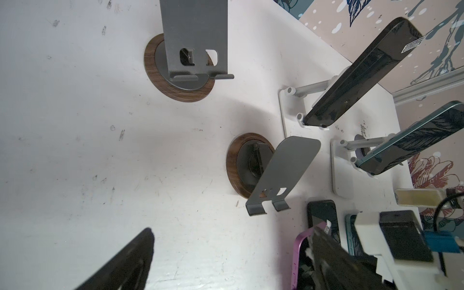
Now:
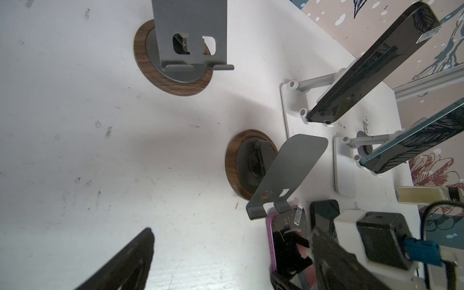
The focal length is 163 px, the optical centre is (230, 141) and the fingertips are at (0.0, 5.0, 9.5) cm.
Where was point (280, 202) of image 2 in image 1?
[278, 200]
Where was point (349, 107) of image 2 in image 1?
[344, 112]
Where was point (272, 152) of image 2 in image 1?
[270, 154]
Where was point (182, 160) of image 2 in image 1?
[187, 160]
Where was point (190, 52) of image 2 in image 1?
[195, 63]
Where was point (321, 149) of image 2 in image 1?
[315, 150]
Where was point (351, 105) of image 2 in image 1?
[346, 110]
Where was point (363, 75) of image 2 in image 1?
[357, 81]
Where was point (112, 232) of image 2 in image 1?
[125, 224]
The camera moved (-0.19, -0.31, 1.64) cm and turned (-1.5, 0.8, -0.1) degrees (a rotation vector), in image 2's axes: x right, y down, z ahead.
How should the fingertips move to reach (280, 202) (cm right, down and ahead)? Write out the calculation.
Match in image 1: (278, 200)
Lens distortion: small
Corrected for the turn = (278, 200) rotated by (1.5, -0.8, 0.1) degrees = (275, 195)
Disparity in y = 195 - 202 = -7 px, too small to triangulate
Depth ≈ 21.2 cm
Right of the camera ≈ 6.4 cm
Down from the camera ≈ 7.4 cm
Offset = (right, down, depth) - fingertips = (6.4, 7.4, 21.2) - (0.0, 5.0, 9.5) = (6.4, 2.4, 11.7) cm
Between the fingers? no
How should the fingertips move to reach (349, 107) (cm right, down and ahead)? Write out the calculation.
Match in image 1: (344, 112)
Lens distortion: small
Corrected for the turn = (344, 112) rotated by (1.5, -0.8, 0.1) degrees = (341, 108)
Disparity in x = 341 - 349 = -8 px, too small to triangulate
Depth ≈ 25.0 cm
Right of the camera ≈ 18.2 cm
Down from the camera ≈ -4.9 cm
Offset = (right, down, depth) - fingertips = (18.2, -4.9, 25.0) - (0.0, 5.0, 9.5) = (18.2, -9.9, 15.5) cm
Between the fingers? no
